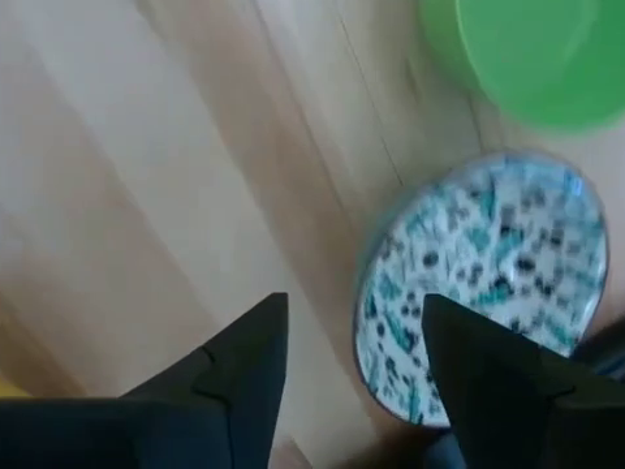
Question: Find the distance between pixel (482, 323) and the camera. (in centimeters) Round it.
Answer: 8 cm.

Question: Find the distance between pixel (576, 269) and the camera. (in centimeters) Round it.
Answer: 19 cm.

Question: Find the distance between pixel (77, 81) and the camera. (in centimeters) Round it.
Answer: 16 cm.

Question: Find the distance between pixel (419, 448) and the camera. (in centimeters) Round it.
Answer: 26 cm.

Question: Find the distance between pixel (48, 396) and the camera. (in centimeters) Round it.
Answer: 19 cm.

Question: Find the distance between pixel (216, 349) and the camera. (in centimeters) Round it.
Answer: 7 cm.

